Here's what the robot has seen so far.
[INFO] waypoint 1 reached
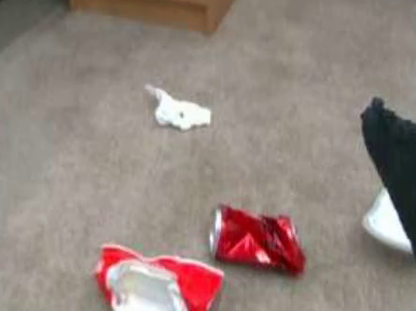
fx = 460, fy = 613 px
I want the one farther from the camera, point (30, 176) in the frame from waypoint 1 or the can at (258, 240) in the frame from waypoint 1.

Point (30, 176) in the frame from waypoint 1.

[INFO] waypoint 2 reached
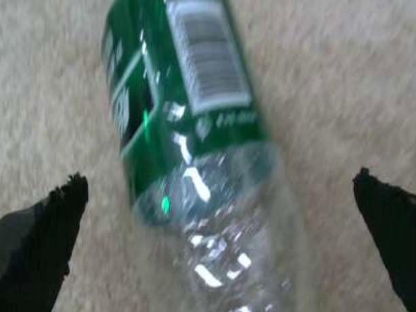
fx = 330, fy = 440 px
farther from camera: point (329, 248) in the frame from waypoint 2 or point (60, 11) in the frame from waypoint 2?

Point (60, 11) in the frame from waypoint 2.

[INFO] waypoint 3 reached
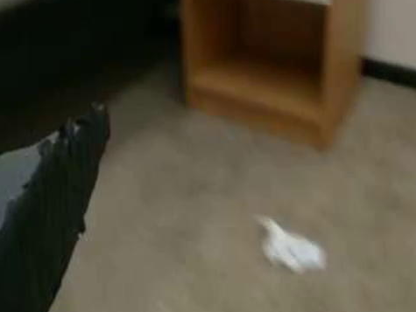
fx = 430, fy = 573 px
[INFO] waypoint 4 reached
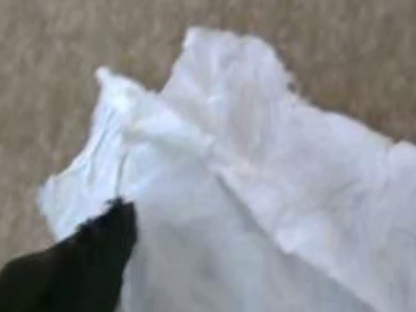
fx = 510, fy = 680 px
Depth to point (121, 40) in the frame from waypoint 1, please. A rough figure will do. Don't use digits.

One thousand fifty millimetres.

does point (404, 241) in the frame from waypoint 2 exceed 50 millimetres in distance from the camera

Yes.

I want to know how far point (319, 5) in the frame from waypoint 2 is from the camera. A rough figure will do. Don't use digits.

One hundred sixty-eight millimetres.

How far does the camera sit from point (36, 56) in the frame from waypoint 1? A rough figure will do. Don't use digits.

Nine hundred ninety-two millimetres.

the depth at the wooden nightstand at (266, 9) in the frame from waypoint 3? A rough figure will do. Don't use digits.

One thousand two hundred sixty-five millimetres.

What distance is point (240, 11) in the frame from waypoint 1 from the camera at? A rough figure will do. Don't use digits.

One thousand one hundred seventy-two millimetres.

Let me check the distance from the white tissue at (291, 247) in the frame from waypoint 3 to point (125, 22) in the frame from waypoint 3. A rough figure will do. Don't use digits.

Five hundred eighty-five millimetres.

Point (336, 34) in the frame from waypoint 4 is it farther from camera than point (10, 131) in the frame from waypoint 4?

No.

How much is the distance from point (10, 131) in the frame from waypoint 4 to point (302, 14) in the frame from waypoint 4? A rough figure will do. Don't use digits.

Ninety-three millimetres.

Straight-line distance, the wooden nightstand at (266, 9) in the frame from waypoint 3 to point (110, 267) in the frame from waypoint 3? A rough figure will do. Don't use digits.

Seven hundred sixty-seven millimetres.

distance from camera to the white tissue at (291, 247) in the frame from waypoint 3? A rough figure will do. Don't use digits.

Seven hundred sixty-eight millimetres.

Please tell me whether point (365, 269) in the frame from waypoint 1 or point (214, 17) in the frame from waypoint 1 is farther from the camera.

Point (214, 17) in the frame from waypoint 1.

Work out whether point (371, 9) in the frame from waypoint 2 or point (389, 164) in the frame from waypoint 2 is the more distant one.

Point (371, 9) in the frame from waypoint 2.

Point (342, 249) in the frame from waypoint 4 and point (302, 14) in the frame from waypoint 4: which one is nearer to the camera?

Point (342, 249) in the frame from waypoint 4.

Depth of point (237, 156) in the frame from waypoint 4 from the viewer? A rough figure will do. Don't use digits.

One hundred thirty-four millimetres.

